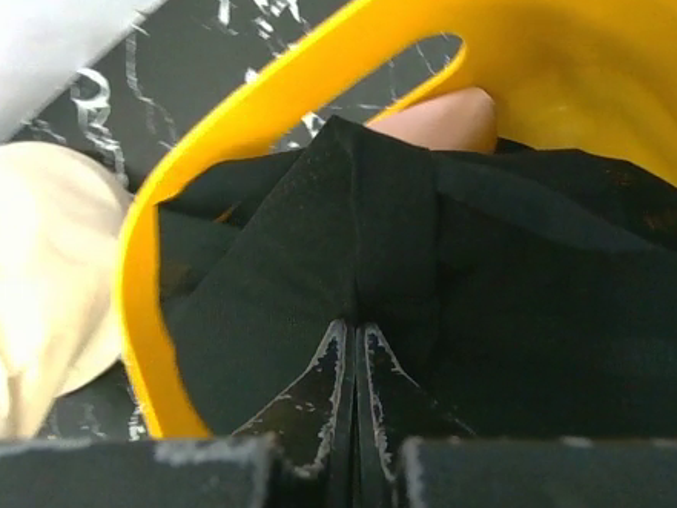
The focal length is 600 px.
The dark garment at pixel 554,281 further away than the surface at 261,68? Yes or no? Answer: No
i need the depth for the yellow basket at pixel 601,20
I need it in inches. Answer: 7.4 inches
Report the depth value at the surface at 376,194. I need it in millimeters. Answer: 144 millimeters
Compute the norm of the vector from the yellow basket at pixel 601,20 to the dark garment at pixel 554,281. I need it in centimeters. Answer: 9.4 centimeters
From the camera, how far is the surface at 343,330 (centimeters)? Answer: 13.3 centimeters
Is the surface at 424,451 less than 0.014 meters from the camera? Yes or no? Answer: No
